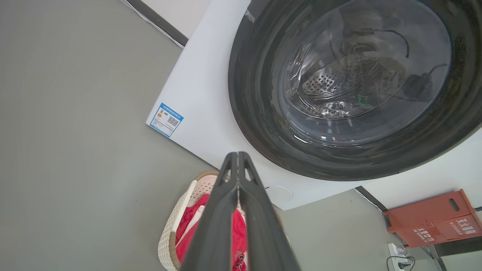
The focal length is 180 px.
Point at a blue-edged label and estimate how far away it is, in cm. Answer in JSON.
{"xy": [166, 119], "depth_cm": 56.0}
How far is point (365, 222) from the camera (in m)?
1.353
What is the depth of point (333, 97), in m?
0.428
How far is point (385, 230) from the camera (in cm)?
146.6
